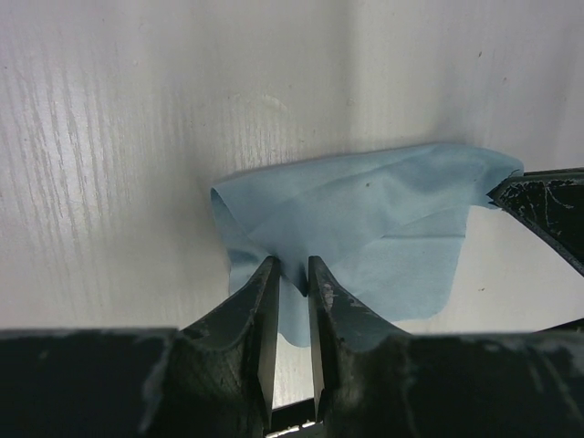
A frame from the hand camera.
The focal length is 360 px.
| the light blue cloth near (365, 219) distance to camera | 16.4 cm |
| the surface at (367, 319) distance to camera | 8.3 cm |
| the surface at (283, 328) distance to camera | 16.6 cm |
